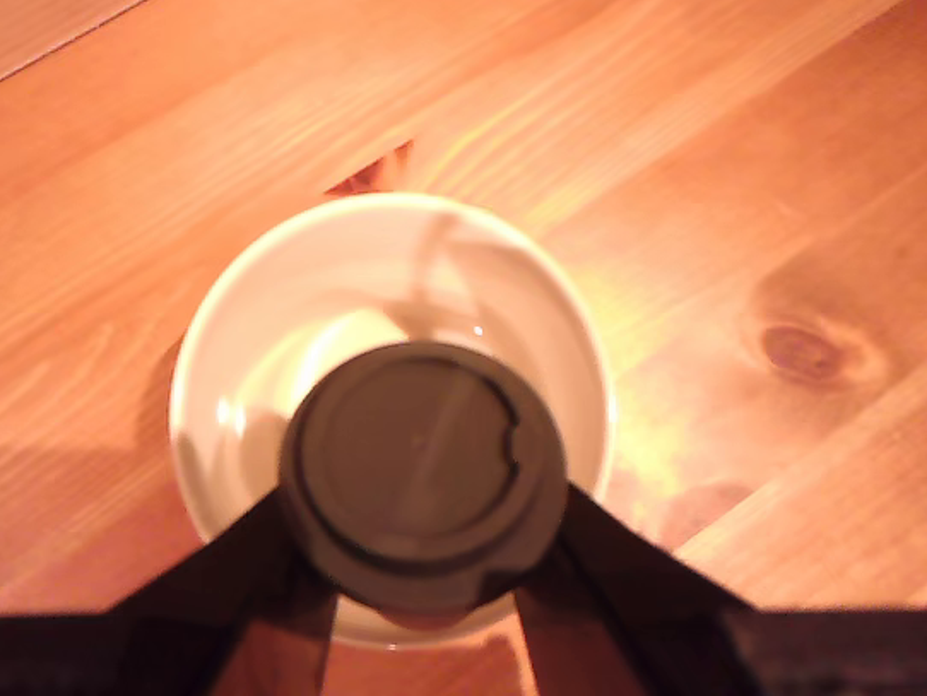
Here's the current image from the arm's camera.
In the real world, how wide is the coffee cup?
about 3.3cm
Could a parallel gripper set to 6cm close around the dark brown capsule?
yes
